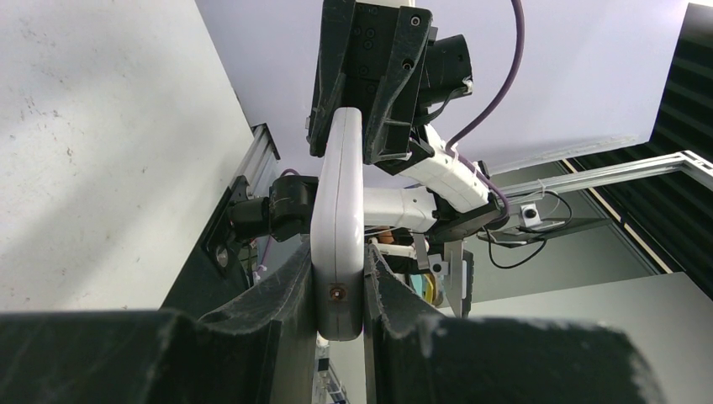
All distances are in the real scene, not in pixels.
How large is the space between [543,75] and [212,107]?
0.691m

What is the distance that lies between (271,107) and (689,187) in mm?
2830

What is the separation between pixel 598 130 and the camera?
89.4 centimetres

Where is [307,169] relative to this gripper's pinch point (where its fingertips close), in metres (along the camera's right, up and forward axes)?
(-0.111, 0.107, 0.748)

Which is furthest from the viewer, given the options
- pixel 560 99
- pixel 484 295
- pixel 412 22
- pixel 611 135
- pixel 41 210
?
pixel 484 295

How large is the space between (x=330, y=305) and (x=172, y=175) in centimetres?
41.8

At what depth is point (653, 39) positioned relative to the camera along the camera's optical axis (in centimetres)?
76.1

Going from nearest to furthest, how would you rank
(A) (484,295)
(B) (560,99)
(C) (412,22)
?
(C) (412,22)
(B) (560,99)
(A) (484,295)

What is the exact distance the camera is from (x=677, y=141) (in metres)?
2.300

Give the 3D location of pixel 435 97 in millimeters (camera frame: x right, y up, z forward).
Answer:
(77, 103, 343)

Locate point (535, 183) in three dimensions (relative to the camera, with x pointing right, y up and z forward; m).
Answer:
(0.432, 0.054, 0.865)

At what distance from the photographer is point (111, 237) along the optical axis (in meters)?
0.346

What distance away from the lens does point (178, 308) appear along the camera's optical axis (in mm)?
421

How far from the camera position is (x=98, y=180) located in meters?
0.345

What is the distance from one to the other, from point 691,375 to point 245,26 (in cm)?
296.5

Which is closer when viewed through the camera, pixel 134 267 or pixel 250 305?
pixel 250 305

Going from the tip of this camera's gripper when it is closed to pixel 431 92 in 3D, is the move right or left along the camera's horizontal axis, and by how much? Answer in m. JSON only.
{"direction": "right", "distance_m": 0.077}

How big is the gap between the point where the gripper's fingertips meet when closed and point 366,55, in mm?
165

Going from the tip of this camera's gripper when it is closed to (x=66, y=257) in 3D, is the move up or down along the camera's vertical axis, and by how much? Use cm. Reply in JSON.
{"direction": "down", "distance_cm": 2.5}

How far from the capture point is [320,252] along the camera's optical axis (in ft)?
0.363

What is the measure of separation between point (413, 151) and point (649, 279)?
3099 mm

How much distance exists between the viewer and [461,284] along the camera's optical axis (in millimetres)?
795

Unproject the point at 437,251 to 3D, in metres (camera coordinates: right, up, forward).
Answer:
(0.224, -0.120, 0.981)

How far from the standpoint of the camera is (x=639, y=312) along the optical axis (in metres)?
2.483

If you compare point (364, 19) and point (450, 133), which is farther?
point (450, 133)

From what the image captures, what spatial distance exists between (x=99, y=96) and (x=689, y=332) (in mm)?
3218

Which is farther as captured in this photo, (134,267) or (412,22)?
(134,267)
